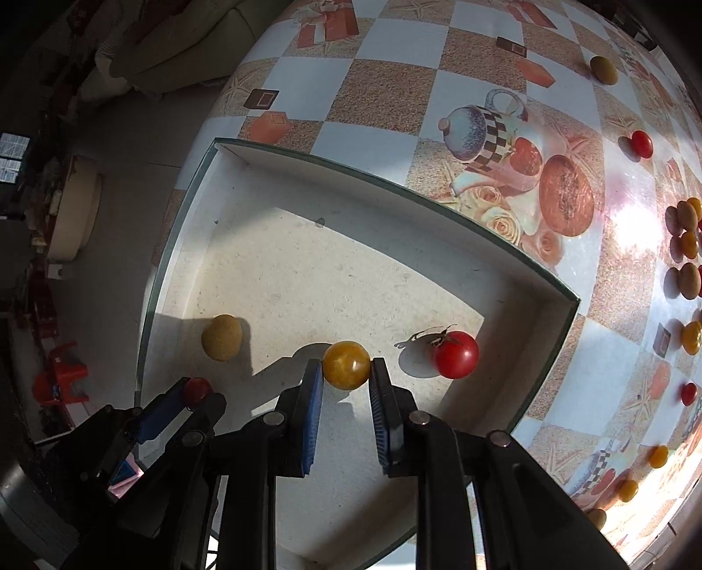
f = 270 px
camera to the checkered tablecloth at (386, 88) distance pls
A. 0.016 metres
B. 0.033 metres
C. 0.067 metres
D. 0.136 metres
D
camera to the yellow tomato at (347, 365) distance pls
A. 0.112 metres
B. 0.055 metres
A
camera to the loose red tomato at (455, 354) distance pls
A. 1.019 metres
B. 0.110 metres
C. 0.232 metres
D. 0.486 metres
B
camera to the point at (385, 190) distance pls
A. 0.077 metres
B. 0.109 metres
B
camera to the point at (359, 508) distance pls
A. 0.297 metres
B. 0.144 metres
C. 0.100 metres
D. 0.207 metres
B
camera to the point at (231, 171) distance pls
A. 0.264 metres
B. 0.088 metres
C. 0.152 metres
C
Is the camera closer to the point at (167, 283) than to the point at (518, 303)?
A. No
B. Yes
A
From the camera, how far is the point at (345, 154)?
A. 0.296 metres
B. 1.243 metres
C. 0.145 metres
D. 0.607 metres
C
